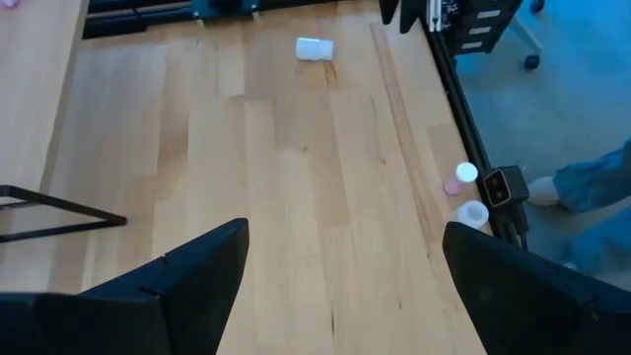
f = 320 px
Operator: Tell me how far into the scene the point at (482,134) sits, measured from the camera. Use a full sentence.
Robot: Relative to the camera, the point at (482,134) sits at a depth of 55.2 inches.
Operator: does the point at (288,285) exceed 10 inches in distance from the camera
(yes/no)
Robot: Yes.
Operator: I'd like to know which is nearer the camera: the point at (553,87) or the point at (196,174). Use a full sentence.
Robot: For the point at (553,87) versus the point at (196,174), closer to the camera is the point at (196,174).
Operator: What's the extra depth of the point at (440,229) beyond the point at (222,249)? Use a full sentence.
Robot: In this image, the point at (440,229) is behind the point at (222,249) by roughly 14.0 inches.
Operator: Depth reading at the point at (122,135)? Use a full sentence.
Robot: Seen from the camera, the point at (122,135) lies at a depth of 20.4 inches.
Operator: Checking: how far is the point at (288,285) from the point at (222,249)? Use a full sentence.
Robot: From the point at (288,285) to the point at (222,249) it is 14.0 inches.
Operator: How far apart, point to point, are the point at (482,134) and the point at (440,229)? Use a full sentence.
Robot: The Euclidean distance from the point at (482,134) to the point at (440,229) measures 45.1 inches.
